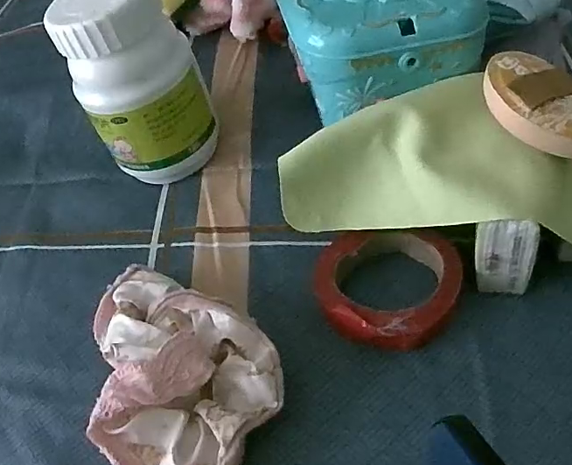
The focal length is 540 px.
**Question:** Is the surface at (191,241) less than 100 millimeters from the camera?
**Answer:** No

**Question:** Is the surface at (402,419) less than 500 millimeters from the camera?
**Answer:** Yes

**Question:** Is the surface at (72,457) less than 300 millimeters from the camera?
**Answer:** Yes

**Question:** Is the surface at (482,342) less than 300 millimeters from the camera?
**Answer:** Yes

